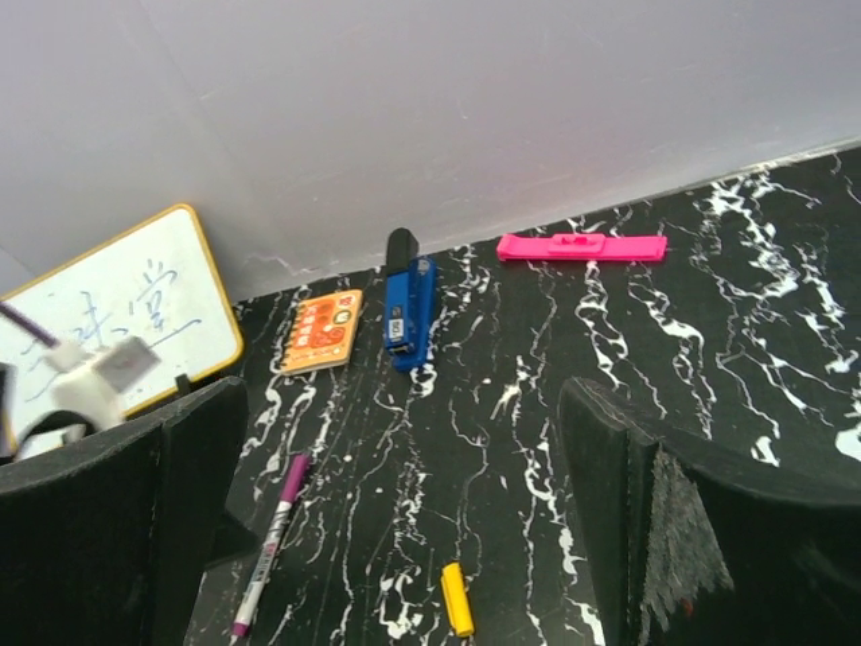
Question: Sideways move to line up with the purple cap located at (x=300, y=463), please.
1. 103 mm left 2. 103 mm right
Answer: 1. 103 mm left

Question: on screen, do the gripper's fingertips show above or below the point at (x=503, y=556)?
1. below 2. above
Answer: 2. above

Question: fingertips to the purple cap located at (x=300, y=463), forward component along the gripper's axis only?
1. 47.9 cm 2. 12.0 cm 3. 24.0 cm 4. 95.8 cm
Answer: 2. 12.0 cm

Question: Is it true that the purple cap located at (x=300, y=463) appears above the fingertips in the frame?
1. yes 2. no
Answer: 2. no

